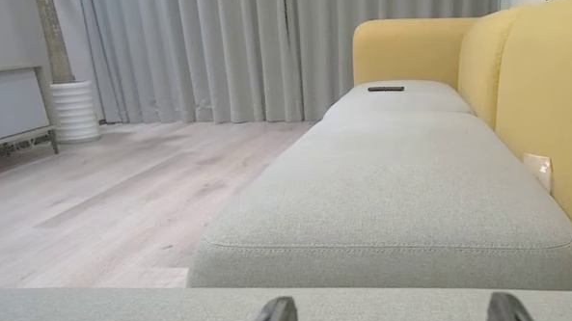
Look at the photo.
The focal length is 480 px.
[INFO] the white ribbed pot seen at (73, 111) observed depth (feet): 11.5
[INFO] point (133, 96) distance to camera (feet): 14.0
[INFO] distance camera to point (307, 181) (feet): 2.6
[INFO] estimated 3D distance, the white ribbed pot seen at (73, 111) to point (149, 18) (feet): 3.3
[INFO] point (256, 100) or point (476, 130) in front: point (476, 130)
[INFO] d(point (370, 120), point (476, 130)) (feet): 0.9
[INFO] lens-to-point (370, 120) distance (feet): 4.4
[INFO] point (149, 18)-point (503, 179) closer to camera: point (503, 179)
